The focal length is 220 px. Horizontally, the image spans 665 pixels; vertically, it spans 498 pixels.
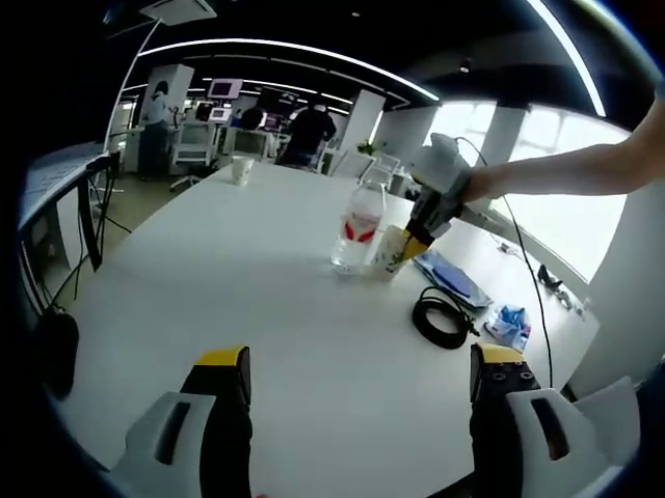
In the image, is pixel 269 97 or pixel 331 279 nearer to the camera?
pixel 331 279

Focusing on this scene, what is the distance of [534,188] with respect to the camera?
22.1 centimetres

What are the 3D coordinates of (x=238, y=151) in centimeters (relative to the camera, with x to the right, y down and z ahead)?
(-127.6, -115.7, 201.0)

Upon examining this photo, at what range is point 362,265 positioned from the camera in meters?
0.38

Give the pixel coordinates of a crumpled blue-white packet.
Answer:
(508, 320)

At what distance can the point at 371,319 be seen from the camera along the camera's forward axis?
0.29 m

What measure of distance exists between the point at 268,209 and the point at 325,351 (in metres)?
0.39

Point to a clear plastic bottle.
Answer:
(355, 228)

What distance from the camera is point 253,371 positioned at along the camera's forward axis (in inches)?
6.70

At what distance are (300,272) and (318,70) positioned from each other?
18.207 ft

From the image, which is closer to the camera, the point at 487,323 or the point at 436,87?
the point at 487,323

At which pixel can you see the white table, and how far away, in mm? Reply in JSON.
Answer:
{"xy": [208, 271], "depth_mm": 257}

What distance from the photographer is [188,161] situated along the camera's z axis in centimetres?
189.9

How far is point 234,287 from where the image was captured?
9.94 inches

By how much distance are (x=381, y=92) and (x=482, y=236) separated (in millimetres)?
5413

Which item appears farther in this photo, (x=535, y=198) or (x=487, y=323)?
(x=535, y=198)

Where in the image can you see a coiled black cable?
[441,314]

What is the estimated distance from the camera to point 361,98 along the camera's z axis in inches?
186.08

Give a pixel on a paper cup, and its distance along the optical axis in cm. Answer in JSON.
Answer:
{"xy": [395, 249], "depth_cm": 35.9}

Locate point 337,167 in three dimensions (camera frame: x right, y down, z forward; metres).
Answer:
(-0.158, -0.884, 2.077)

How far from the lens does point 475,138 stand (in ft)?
9.29

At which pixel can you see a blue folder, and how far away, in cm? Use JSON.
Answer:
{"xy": [452, 272], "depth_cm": 49.0}

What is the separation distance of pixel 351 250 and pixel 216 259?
0.691ft
